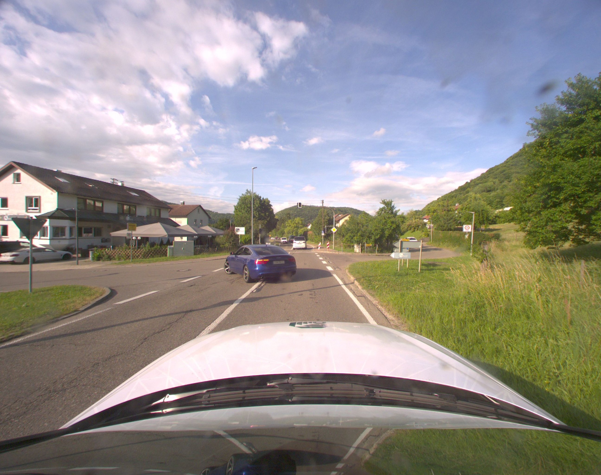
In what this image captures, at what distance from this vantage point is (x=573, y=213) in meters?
8.91

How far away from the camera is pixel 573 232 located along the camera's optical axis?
9.91 meters

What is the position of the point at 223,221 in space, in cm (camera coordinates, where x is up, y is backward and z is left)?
(319, -4858, 1744)

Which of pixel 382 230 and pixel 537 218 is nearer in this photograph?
pixel 537 218

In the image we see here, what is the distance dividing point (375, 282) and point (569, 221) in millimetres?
8736

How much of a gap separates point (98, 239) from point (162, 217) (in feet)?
35.8

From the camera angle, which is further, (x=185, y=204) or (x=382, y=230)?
(x=185, y=204)

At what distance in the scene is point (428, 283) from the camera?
8.41 metres

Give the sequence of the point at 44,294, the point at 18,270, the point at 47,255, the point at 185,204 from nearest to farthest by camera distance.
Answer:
the point at 44,294 < the point at 18,270 < the point at 47,255 < the point at 185,204

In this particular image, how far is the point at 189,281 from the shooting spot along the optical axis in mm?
8928

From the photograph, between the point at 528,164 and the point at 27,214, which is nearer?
the point at 528,164

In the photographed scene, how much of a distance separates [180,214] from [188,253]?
29.8 metres

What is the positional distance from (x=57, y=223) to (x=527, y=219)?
37.4 metres

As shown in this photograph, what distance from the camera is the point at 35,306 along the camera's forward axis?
5.89 metres

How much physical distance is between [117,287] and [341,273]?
8.87 m

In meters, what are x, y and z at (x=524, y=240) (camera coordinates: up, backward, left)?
(-0.19, -10.01, -9.78)

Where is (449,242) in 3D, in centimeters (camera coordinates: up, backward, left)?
(-102, -3602, -2323)

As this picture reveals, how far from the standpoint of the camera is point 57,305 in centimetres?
568

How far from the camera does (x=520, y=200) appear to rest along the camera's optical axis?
1104cm

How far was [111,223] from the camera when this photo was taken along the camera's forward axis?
1172 inches

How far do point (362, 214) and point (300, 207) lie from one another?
825cm

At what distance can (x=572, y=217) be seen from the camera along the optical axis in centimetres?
995

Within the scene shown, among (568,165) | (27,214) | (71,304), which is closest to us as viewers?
(71,304)
